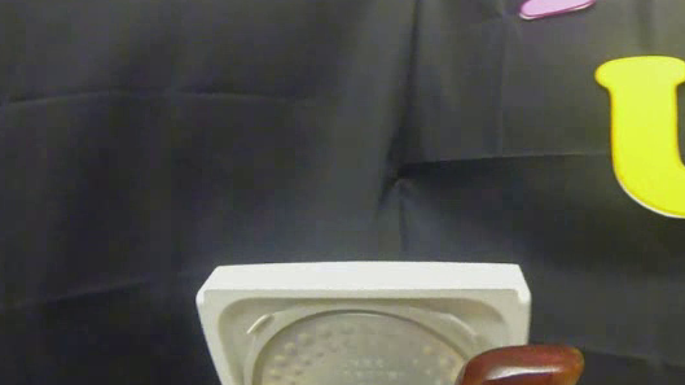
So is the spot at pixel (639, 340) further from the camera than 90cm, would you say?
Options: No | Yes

No

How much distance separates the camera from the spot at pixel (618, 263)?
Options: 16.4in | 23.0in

23.0in

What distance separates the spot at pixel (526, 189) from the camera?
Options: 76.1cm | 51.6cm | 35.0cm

76.1cm

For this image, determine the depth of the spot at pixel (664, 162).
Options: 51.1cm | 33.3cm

51.1cm

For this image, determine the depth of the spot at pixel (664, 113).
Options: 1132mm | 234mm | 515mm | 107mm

515mm

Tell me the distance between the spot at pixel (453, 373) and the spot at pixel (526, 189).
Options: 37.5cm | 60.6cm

60.6cm

